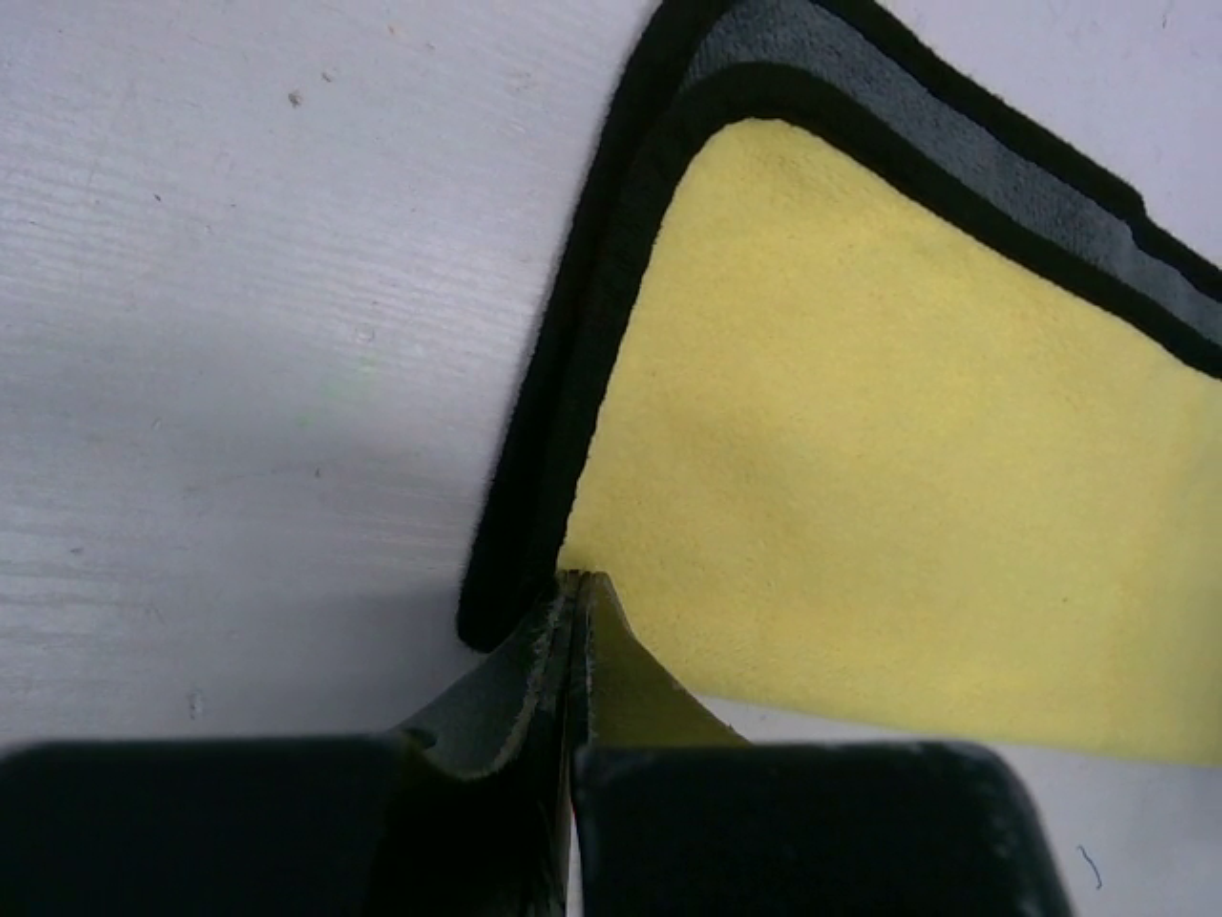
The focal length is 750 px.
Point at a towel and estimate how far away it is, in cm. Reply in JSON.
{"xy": [867, 409], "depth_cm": 17.5}
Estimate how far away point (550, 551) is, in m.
0.146
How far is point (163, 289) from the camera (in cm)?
11.6
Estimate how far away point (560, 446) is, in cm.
14.4
